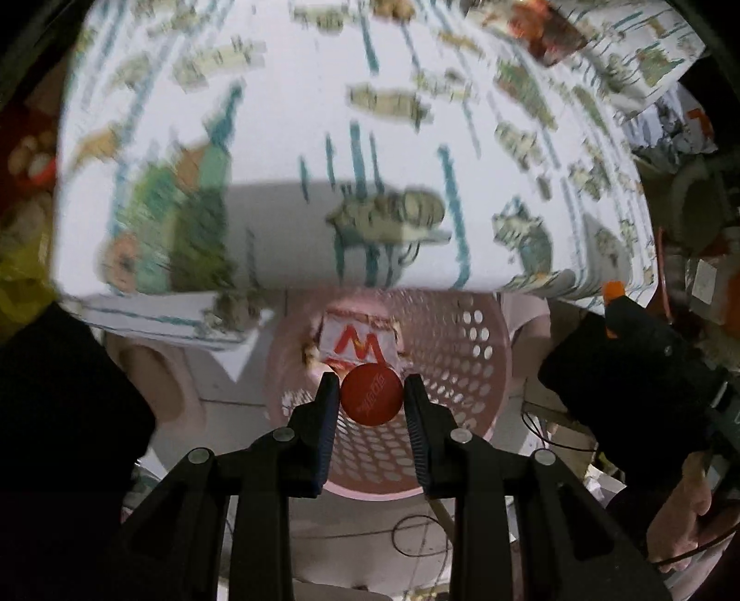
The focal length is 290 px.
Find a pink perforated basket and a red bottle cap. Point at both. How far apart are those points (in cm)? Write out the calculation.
Pink perforated basket: pixel (458, 352), depth ~ 35.0 cm
Red bottle cap: pixel (371, 394), depth ~ 11.5 cm
Gap across the image ~ 11.5 cm
Depth gap = 35.0 - 11.5 = 23.5 cm
Total distance = sqrt(gap across the image**2 + depth gap**2) = sqrt(11.5**2 + 23.5**2) = 26.2 cm
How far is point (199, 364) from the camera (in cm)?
39.0
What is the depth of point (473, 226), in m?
0.128
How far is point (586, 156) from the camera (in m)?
0.172
